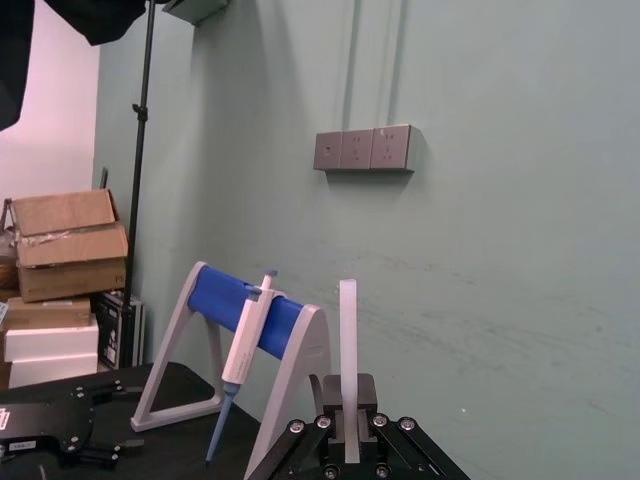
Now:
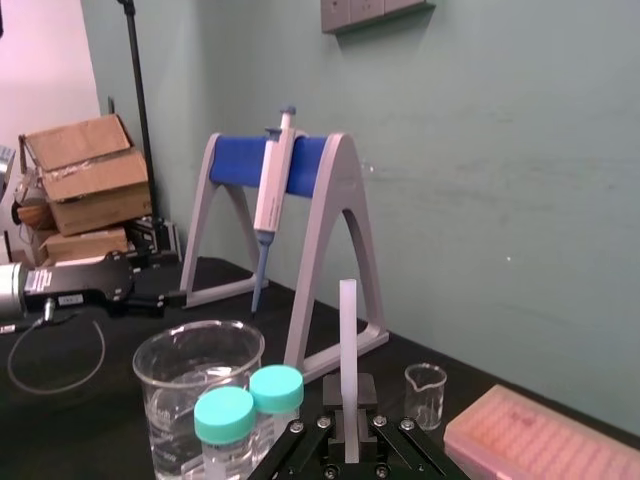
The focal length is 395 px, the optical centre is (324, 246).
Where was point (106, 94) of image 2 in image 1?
[102, 164]
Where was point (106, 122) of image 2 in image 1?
[96, 196]
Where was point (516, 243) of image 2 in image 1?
[471, 397]
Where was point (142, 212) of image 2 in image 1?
[113, 286]
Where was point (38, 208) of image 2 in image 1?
[5, 267]
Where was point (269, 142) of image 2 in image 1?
[249, 301]
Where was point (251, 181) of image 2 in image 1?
[227, 324]
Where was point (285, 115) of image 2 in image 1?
[267, 277]
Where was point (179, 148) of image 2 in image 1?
[163, 232]
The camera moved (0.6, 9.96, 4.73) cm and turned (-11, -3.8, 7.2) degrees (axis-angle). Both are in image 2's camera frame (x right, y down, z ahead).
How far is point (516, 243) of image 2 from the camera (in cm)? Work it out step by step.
Match in image 1: (471, 397)
Lens distortion: small
Without the rotation = (471, 397) rotated by (11, 3.8, -7.2) degrees = (507, 298)
Disparity in y = 298 − 243 = 55 px
Pixels from centre = 298 − 246 = 52 px
Depth = (focal length × move down − pixels from centre × move ahead) / disparity = (395 × 9.96 − 52 × 4.73) / 55 = (3934.2 − 245.96) / 55 = 3688.24 / 55 = 67.1 cm
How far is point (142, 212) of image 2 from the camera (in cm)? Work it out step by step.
Match in image 1: (113, 286)
Lens distortion: small
Without the rotation = (113, 286) rotated by (11, 3.8, -7.2) degrees = (149, 234)
Disparity in y = 234 − 212 = 22 px
Pixels from centre = 234 − 246 = -12 px
Depth = (focal length × move down − pixels from centre × move ahead) / disparity = (395 × 9.96 − (-12) × 4.73) / 22 = (3934.2 − (-56.76)) / 22 = 3990.96 / 22 = 181.4 cm
